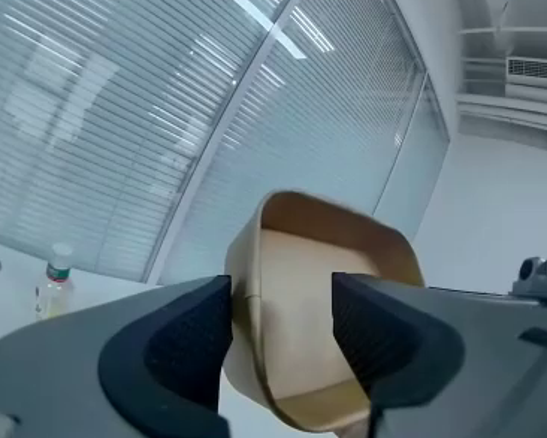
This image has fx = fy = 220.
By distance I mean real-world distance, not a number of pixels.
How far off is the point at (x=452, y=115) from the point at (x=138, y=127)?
around 235.5cm

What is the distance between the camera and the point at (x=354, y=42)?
around 74.1cm

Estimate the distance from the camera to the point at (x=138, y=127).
around 48.4cm

